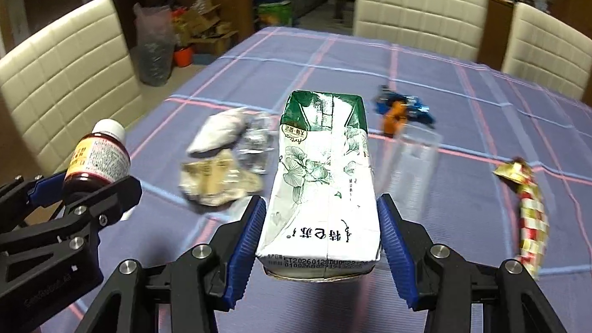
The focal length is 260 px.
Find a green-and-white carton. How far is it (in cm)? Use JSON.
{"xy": [320, 232], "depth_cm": 9.8}
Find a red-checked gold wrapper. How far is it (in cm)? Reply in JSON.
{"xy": [533, 226], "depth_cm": 17.8}
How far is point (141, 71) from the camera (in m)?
1.93
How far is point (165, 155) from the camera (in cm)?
28.4
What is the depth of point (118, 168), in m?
0.12
